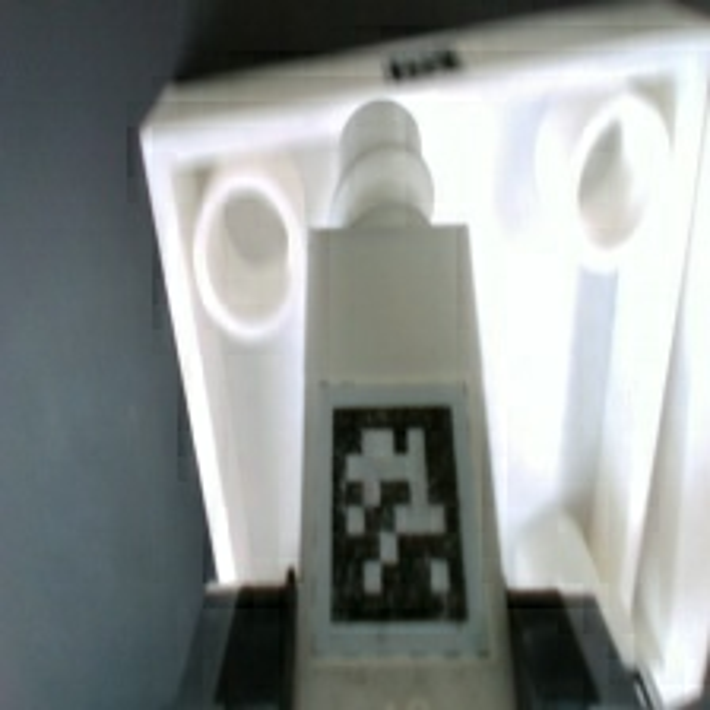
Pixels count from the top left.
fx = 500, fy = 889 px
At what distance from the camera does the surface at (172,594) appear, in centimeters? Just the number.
22.4
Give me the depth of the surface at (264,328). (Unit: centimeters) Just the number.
16.6
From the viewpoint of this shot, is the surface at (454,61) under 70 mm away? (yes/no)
no
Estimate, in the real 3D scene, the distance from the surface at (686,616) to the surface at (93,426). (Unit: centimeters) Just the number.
25.1
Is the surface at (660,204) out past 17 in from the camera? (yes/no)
no
